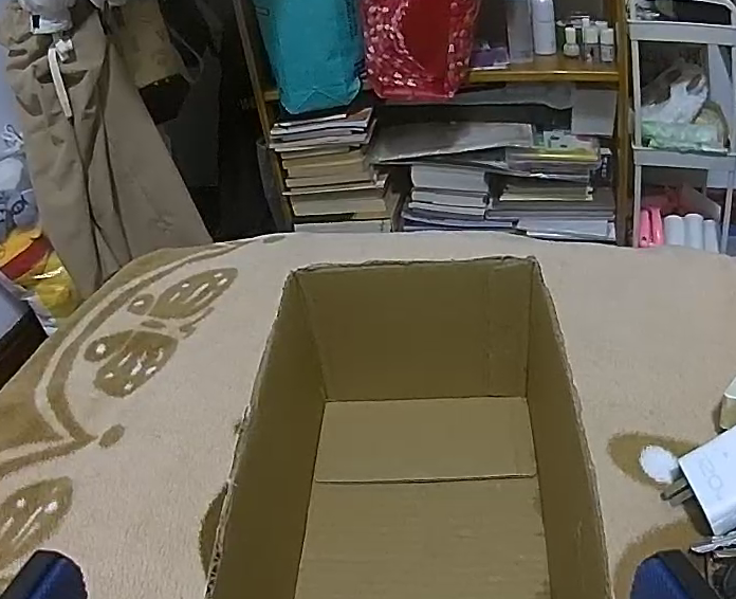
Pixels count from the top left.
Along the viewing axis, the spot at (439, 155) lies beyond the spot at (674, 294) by 71.0cm.
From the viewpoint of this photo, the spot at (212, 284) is 62.9cm away.
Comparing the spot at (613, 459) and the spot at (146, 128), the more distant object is the spot at (146, 128).
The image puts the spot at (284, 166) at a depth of 124.6cm.
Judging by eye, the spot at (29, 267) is 116.7cm from the camera.
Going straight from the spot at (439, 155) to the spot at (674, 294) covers 76.7cm.
